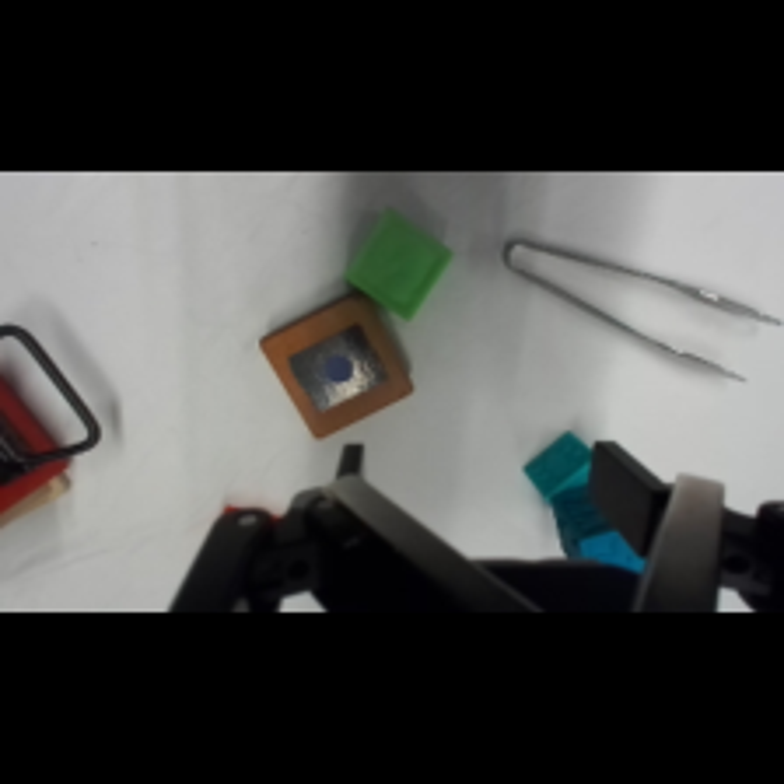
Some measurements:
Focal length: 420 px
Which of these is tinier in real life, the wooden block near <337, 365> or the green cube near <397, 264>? the green cube
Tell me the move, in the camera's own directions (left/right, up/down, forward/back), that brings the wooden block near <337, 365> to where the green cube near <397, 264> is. 45 millimetres to the right; 68 millimetres up; 31 millimetres back
